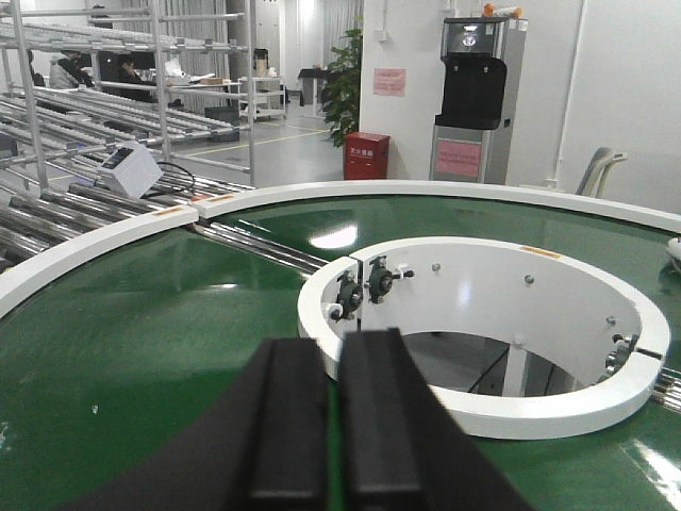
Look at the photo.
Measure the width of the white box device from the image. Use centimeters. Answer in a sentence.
The real-world width of the white box device is close to 16.5cm.
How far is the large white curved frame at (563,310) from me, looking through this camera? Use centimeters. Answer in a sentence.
The large white curved frame at (563,310) is at a depth of 107.1cm.
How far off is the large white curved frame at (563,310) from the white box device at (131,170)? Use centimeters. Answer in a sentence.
Measured in 3D, the distance from the white box device at (131,170) to the large white curved frame at (563,310) is 133.2cm.
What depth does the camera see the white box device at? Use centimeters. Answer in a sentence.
The estimated depth of the white box device from the camera is 170.2cm.
